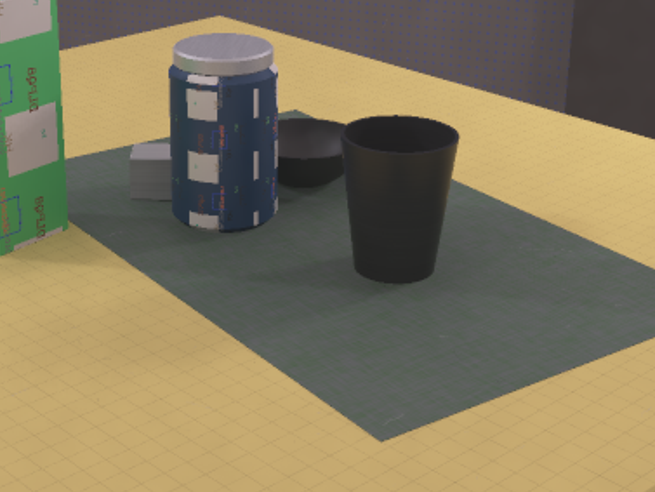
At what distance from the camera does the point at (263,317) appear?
Estimated at 996 millimetres.
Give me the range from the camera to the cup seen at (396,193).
1013 millimetres from the camera.
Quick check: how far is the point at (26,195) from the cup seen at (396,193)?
Just about 301 millimetres.
